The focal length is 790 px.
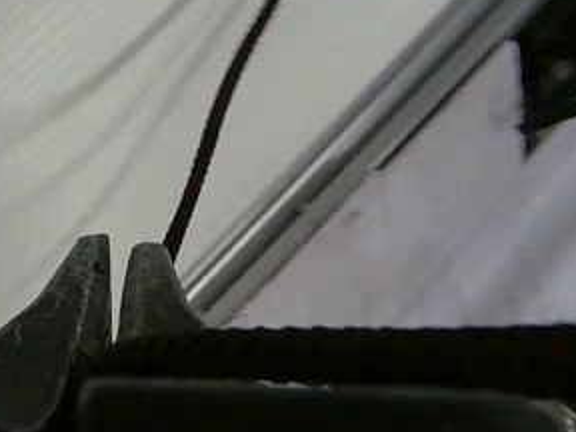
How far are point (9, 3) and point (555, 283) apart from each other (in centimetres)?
51.5

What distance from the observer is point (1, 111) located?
0.206 meters

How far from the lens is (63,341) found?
3.66 inches

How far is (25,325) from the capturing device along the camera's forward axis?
97mm

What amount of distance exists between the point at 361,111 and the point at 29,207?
15.1cm

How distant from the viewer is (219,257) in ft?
1.018

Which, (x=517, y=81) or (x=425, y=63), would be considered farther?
(x=517, y=81)

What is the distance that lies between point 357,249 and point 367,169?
0.150ft

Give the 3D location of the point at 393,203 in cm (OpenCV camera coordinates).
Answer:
(4.8, -0.7, 38.1)

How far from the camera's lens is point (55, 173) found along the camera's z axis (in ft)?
0.756

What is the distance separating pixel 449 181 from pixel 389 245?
0.147 feet

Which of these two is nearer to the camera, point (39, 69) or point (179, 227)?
point (39, 69)

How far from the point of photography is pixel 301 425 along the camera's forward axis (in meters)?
0.035

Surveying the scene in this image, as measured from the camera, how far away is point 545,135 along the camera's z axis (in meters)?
0.469

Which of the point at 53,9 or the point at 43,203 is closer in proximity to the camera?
the point at 53,9

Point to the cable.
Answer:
(267, 17)

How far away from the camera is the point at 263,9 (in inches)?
10.16

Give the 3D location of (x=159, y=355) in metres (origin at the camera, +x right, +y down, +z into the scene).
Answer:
(-0.013, 0.014, 0.081)
